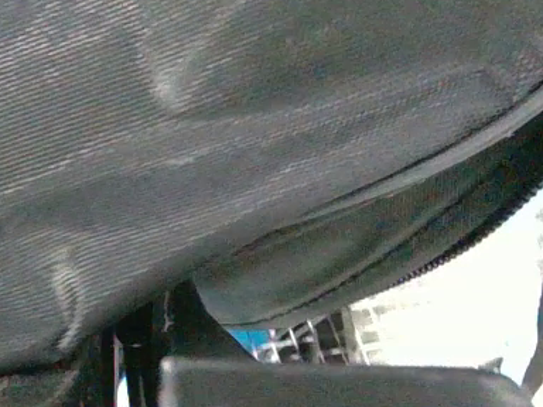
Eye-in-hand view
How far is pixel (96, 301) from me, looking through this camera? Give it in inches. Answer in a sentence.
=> Seen from the camera, pixel (96, 301) lies at a depth of 3.3 inches.
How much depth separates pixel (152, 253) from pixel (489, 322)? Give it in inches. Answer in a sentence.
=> The front-to-back separation from pixel (152, 253) back to pixel (489, 322) is 6.5 inches.
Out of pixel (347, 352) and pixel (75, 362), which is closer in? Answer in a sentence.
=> Of the two, pixel (347, 352) and pixel (75, 362), the one nearest the camera is pixel (75, 362).
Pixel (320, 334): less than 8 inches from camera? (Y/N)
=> N
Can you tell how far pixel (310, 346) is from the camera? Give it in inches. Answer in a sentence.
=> The z-distance from the camera to pixel (310, 346) is 11.0 inches.
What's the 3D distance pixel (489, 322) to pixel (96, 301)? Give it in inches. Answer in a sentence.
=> The 3D distance between pixel (489, 322) and pixel (96, 301) comes to 8.0 inches.
